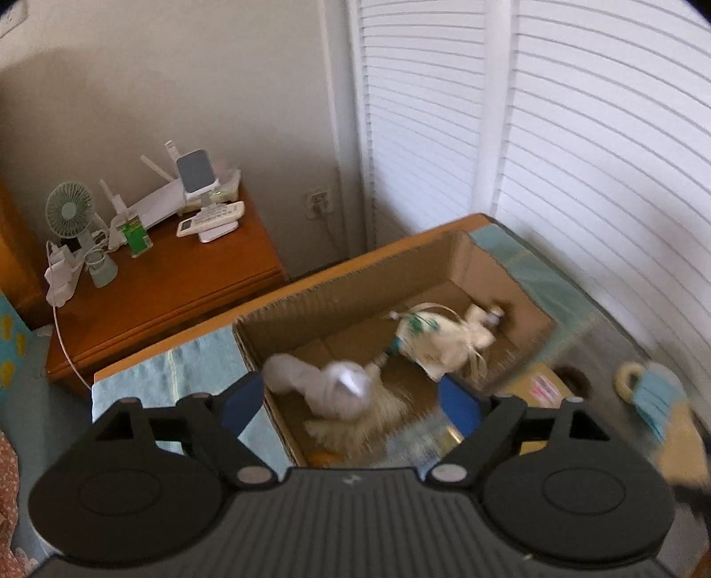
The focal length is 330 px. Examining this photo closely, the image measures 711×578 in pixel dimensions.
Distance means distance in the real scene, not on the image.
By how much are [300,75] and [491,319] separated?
72.6 centimetres

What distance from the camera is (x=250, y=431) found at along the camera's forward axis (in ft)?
0.856

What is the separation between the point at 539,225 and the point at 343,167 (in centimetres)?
62.3

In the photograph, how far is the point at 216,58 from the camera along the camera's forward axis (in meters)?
0.544

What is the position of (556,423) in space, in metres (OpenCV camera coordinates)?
(0.055, 0.034, 0.073)

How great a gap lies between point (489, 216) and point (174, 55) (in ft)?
2.350

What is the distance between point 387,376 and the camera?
27.4cm

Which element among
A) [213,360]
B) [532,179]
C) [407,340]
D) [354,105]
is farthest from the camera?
[354,105]

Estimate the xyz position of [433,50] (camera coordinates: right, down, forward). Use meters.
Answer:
(0.136, -0.419, 0.431)

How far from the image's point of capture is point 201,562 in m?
0.034

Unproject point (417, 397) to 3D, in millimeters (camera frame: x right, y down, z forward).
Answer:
(54, 82, 264)

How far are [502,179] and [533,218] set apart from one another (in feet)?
0.235

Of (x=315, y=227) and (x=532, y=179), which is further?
(x=315, y=227)

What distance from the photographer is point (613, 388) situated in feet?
0.778

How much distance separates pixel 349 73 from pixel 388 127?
0.190 meters

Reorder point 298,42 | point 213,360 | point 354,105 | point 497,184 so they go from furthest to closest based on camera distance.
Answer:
point 354,105
point 298,42
point 497,184
point 213,360

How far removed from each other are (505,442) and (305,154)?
0.867m

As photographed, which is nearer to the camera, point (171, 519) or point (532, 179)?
point (171, 519)

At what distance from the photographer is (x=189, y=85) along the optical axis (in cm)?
55.6

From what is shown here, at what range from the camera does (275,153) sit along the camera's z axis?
77.1 centimetres

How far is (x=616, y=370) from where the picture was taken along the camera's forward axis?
9.80 inches

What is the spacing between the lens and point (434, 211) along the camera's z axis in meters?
0.662

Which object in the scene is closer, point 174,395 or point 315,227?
point 174,395
